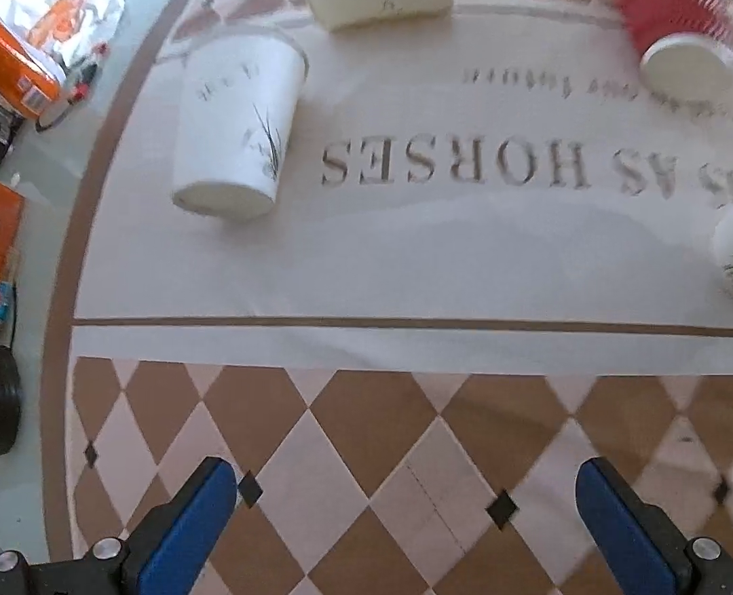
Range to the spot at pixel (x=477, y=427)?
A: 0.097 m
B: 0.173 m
B: 0.173 m
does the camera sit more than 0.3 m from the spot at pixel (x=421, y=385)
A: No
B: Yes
A: No
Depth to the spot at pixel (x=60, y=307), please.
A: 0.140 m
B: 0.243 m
B: 0.243 m
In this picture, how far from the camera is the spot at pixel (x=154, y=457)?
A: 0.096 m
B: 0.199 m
B: 0.199 m
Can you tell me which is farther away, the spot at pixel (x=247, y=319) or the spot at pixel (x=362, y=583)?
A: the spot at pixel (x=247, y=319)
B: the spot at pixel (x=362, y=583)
A: the spot at pixel (x=247, y=319)
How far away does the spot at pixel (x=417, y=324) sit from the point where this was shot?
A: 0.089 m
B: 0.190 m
B: 0.190 m
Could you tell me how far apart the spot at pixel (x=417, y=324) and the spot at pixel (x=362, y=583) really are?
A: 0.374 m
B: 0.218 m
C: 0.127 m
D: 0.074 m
C: 0.127 m
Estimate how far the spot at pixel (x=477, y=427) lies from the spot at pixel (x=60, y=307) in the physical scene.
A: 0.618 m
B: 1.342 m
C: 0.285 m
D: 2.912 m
C: 0.285 m
